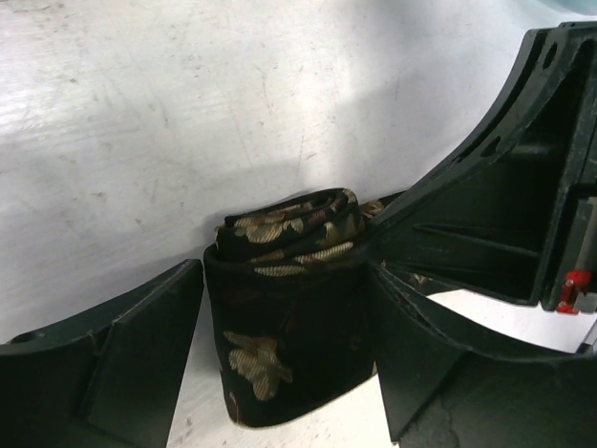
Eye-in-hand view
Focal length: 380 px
Euclidean distance the surface at (309, 130) to the surface at (330, 120): 0.016 m.
estimated depth of the surface at (245, 361): 0.133 m.
line length the surface at (245, 361) to the surface at (328, 374): 0.031 m.
